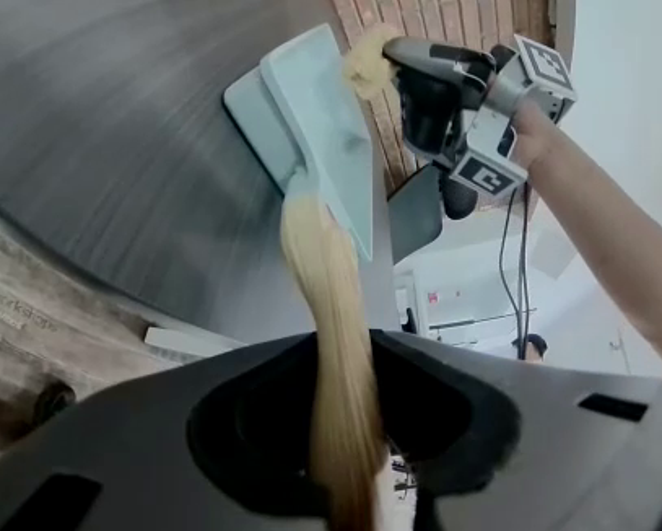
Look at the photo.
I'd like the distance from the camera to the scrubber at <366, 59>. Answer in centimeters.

17.5

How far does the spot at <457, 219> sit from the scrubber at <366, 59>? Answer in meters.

1.099

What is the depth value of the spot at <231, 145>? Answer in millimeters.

112

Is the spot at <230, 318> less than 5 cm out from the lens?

no

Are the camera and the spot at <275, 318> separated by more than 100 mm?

yes

